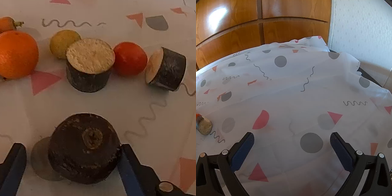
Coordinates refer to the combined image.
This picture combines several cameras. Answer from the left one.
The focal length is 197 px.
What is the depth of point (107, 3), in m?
0.222
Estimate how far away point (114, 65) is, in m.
0.153
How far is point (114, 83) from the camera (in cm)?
15.8
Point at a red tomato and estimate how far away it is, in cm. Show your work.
Location: (129, 59)
Endpoints: (130, 41), (130, 76)
Size in the image = 76 − 41 = 35 px
Real size ≈ 2.8 cm
Depth = focal length × real size / size in the image = 197 × 2.8 / 35 = 15.8 cm
